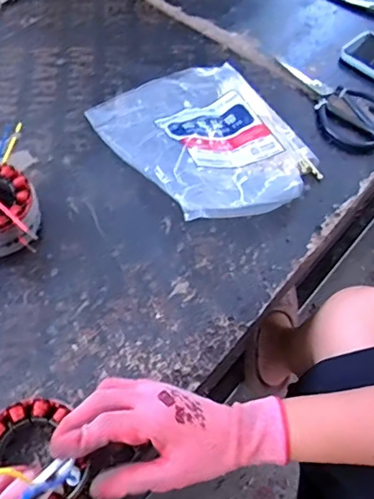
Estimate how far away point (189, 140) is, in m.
0.552
